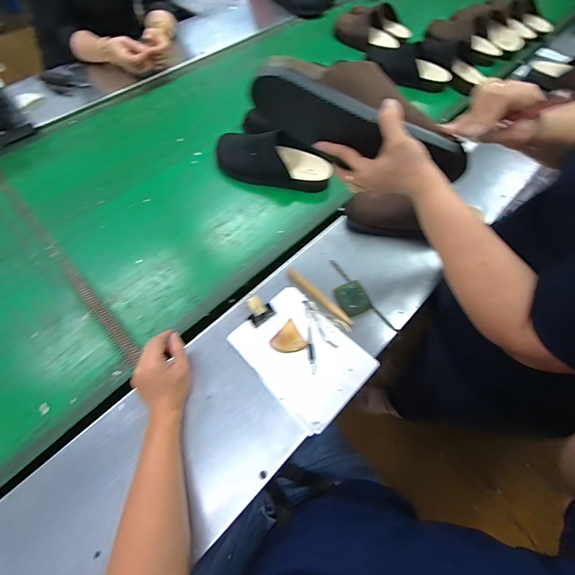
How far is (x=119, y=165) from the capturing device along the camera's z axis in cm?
75.9

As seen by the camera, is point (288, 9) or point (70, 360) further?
point (288, 9)

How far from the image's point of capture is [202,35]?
1.239 m

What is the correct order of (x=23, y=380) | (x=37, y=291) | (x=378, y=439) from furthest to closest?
(x=378, y=439) > (x=37, y=291) > (x=23, y=380)

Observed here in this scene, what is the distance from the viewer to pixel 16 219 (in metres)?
0.671

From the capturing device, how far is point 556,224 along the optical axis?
0.364 m

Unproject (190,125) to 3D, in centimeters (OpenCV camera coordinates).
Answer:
(-26.8, -44.8, 83.6)

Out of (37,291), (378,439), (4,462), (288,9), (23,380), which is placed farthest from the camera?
(288,9)

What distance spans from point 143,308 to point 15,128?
638 mm

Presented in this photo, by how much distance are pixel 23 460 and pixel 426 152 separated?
2.309 ft

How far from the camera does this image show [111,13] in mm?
1016

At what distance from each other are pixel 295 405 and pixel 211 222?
436 mm

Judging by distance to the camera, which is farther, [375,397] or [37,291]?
[375,397]

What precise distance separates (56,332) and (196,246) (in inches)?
11.81

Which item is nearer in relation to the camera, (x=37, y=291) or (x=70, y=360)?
(x=70, y=360)

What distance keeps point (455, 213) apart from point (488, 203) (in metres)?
0.518

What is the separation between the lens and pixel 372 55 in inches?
40.21

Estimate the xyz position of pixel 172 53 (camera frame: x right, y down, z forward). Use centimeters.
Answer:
(-39.5, -80.1, 103.1)

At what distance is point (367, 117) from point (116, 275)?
53.2cm

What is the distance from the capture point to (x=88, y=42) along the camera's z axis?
878 mm

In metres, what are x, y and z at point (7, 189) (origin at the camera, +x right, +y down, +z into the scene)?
(-0.655, -0.228, 0.705)

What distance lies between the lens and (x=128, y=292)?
589mm

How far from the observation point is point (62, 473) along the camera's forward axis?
42.4 centimetres
